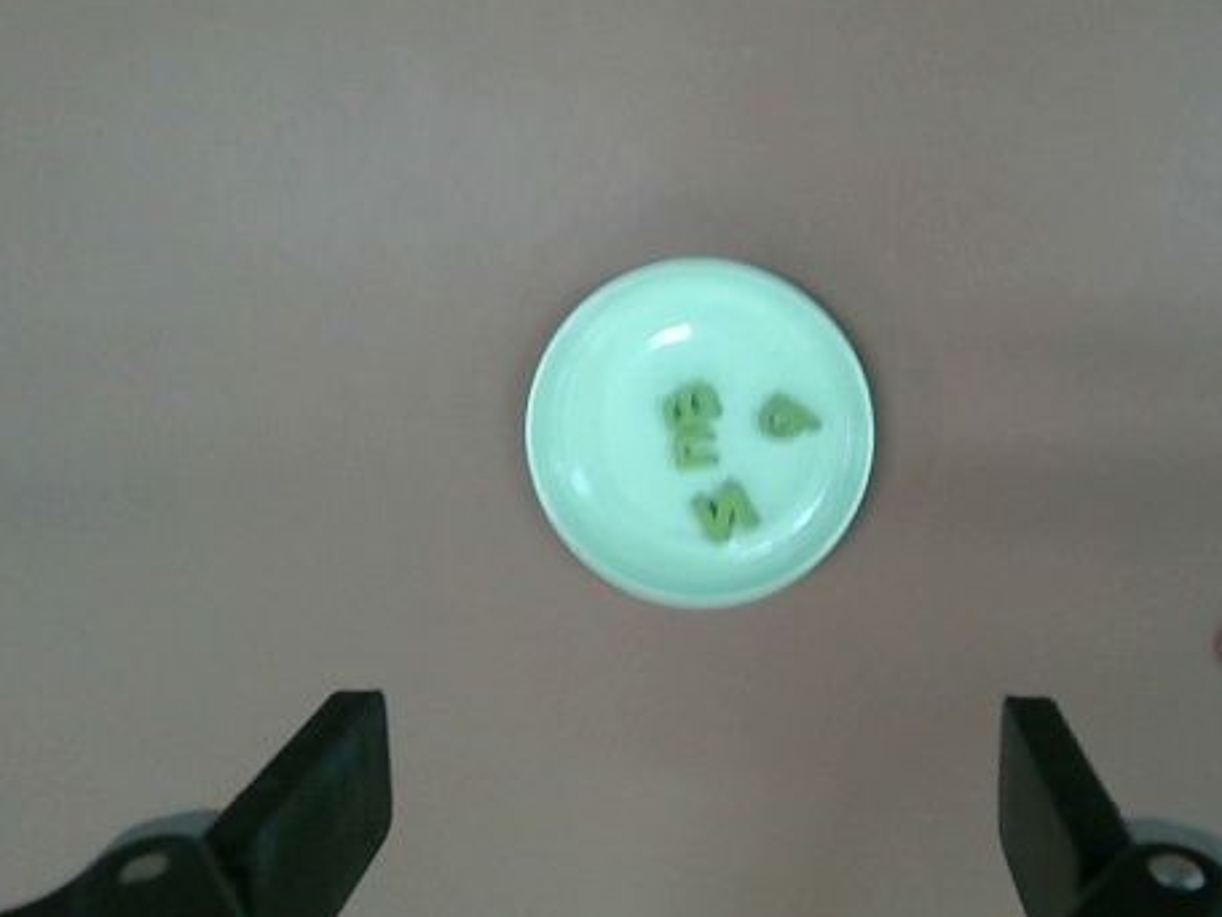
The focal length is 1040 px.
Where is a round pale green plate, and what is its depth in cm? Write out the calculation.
Position in the image: (692, 363)
Opposite edges: (526, 431), (872, 431)
Apparent span = 872 - 526 = 346 px
Physical span ≈ 19.9 cm
Distance = focal length · physical span / apparent span = 1040 · 19.9 / 346 = 59.8 cm
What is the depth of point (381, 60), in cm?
60.1
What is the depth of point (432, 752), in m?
0.65
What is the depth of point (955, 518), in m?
0.62
